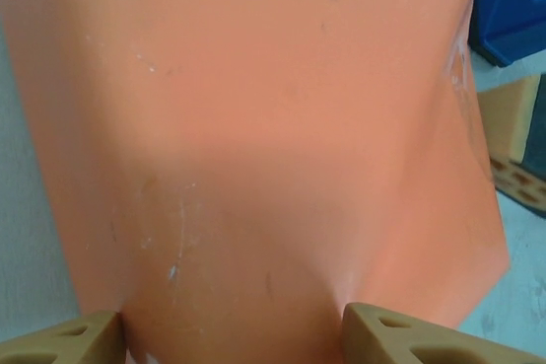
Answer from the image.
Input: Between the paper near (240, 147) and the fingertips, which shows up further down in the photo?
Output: In the photo, the fingertips appear further down.
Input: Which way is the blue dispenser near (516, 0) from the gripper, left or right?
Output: Right for the blue dispenser near (516, 0).
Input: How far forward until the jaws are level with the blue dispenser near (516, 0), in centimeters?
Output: The blue dispenser near (516, 0): 25.8 cm.
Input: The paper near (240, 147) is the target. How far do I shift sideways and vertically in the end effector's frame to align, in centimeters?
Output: The in-plane displacement from the gripper axis to the paper near (240, 147) amounts to 0.2 cm to the right and 4.3 cm up.
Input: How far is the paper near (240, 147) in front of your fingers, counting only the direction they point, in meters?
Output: 0.009 m along the approach axis.
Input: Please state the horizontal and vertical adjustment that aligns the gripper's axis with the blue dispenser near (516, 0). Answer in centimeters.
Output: The gripper should go 22.1 cm to the right and 7.0 cm up.
